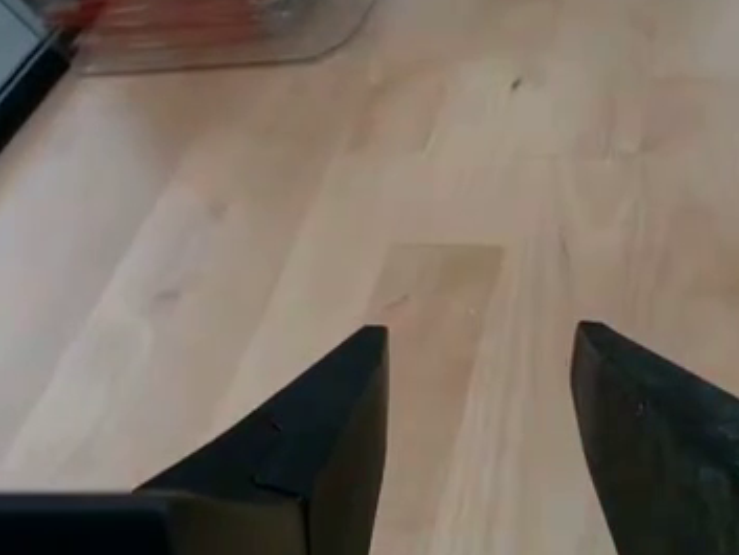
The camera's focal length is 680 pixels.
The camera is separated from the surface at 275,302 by 28.2 centimeters.
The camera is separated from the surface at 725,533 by 6.1 centimeters.
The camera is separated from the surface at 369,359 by 9.2 centimeters.
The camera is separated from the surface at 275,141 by 34.6 centimeters.
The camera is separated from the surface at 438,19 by 35.5 centimeters.
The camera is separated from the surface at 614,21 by 30.2 centimeters.
